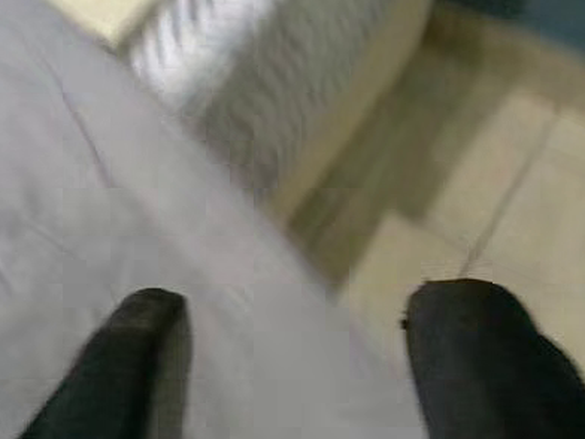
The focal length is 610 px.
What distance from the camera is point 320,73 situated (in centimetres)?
54.1

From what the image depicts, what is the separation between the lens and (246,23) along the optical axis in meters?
0.406

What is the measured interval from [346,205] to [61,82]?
526 mm

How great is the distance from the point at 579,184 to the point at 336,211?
334 mm

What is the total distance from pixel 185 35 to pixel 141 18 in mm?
29

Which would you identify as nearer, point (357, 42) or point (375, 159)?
point (357, 42)

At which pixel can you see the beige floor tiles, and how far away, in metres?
(521, 230), 0.819 metres

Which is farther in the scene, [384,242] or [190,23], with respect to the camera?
[384,242]

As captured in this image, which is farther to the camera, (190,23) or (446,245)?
(446,245)

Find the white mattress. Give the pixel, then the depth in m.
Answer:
[270, 64], 0.453 m

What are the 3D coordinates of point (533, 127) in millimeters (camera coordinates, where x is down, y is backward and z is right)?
(-128, -876, 339)

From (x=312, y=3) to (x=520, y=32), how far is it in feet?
1.605

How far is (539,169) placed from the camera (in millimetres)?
852

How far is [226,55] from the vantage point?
399 mm

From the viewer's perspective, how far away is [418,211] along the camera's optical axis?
2.721 ft

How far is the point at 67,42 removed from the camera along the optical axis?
36.7 cm

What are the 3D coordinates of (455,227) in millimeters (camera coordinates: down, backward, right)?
(12, -821, 218)

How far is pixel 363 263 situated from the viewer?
80.5 centimetres

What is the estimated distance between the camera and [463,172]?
0.850 metres
